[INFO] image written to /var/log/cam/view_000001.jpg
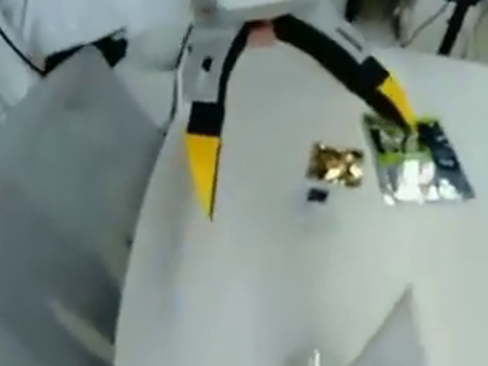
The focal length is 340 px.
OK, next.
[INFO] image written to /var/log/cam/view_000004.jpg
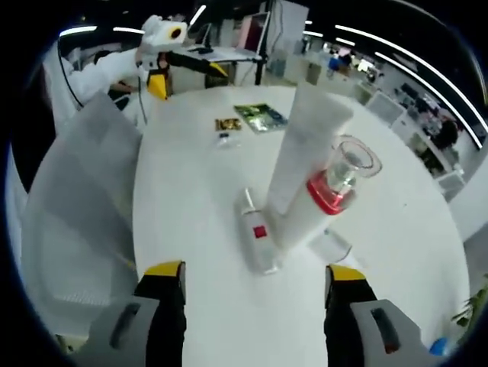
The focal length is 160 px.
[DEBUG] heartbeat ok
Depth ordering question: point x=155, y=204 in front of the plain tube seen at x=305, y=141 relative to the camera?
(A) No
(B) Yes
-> A
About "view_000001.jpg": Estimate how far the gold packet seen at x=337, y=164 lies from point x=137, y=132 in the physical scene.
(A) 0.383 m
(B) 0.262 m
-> B
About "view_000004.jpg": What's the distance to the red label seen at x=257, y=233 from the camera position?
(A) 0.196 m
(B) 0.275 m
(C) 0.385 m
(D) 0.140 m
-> A
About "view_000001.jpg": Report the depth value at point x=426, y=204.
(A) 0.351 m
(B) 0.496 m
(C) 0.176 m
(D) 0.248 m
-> A
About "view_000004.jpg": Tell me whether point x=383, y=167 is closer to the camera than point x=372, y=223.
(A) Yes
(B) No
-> B
